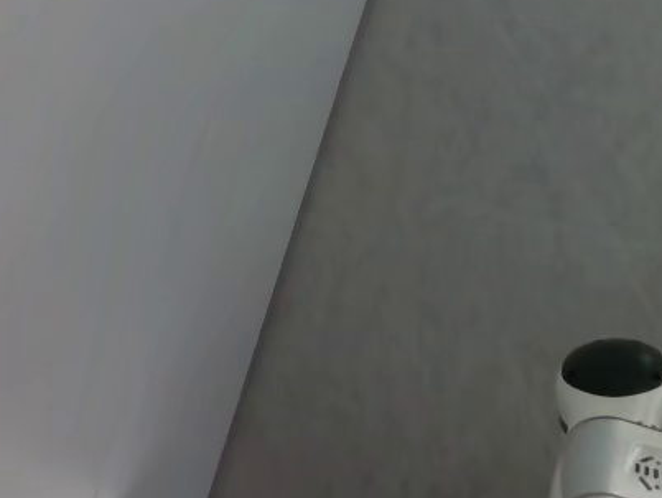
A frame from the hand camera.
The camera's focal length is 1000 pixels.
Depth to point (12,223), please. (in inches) 22in
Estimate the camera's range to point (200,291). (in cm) 91cm
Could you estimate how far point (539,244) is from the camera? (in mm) 1112mm
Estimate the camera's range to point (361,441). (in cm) 118cm
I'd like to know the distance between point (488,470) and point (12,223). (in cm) 74cm
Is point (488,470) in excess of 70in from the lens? No
